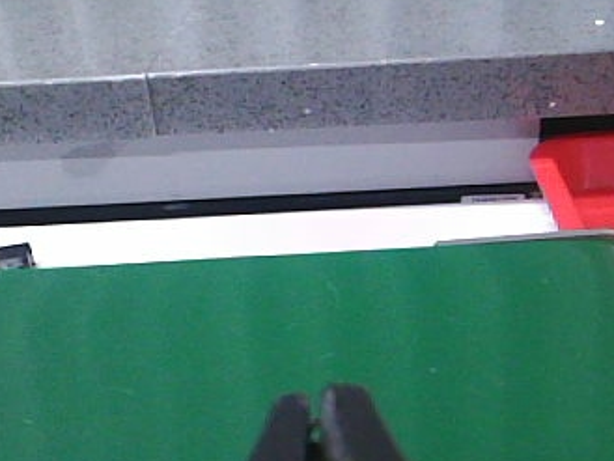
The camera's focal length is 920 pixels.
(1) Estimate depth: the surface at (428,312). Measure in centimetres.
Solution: 33.4 centimetres
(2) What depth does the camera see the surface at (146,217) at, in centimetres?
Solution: 57.8 centimetres
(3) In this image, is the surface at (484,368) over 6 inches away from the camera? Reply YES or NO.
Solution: YES
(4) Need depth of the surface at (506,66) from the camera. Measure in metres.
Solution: 0.501 metres
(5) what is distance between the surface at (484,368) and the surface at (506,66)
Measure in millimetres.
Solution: 245 millimetres
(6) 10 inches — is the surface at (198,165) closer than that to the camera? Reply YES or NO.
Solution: NO
